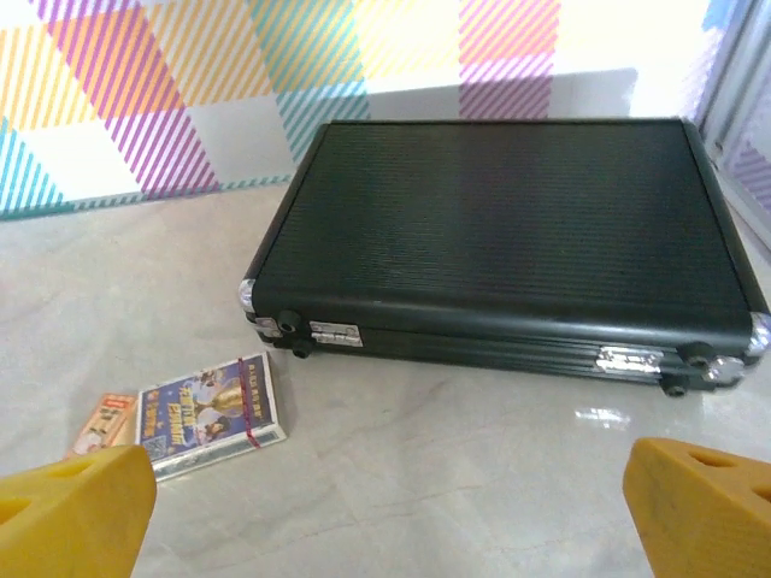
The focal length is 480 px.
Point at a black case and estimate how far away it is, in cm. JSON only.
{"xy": [506, 230], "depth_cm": 29.9}
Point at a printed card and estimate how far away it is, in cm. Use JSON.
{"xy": [211, 411], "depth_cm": 29.5}
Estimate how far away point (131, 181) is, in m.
0.510
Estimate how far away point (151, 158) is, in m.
0.491
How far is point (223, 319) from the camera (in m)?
0.369
